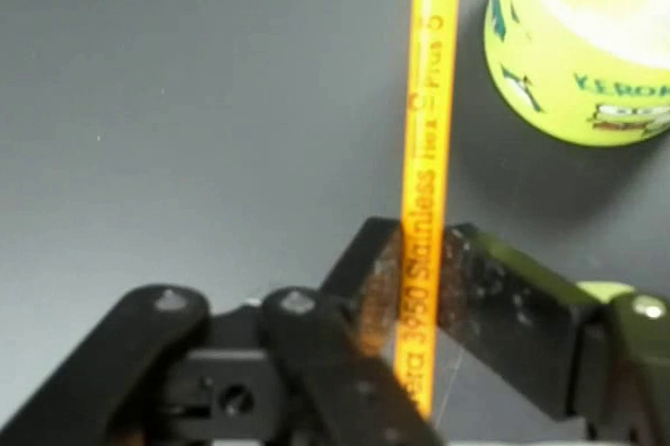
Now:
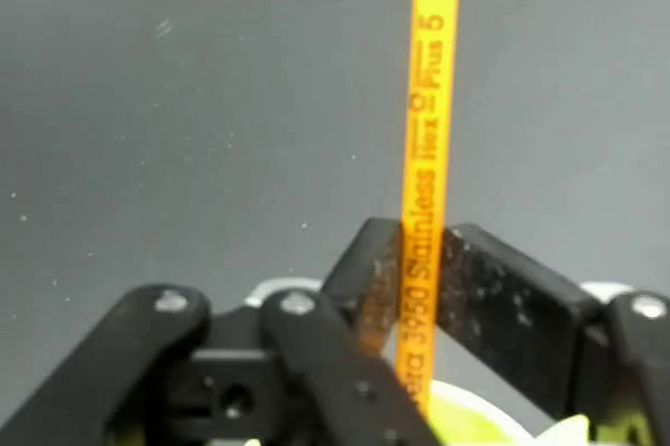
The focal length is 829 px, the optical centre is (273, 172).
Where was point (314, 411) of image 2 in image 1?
on the gripper
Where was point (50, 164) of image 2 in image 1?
out of view
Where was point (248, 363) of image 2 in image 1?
on the gripper
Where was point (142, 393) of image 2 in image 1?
on the gripper
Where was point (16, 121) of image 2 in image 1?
out of view
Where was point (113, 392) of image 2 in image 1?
on the gripper
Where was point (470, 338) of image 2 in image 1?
on the gripper
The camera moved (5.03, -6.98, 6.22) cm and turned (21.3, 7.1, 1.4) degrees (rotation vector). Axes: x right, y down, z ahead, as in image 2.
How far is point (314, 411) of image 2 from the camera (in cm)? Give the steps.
In image 1: it moves with the camera, so can't triangulate
Depth ≈ 10.0 cm
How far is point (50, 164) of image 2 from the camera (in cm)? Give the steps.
In image 1: out of view, so can't triangulate
Depth ≈ 35.0 cm
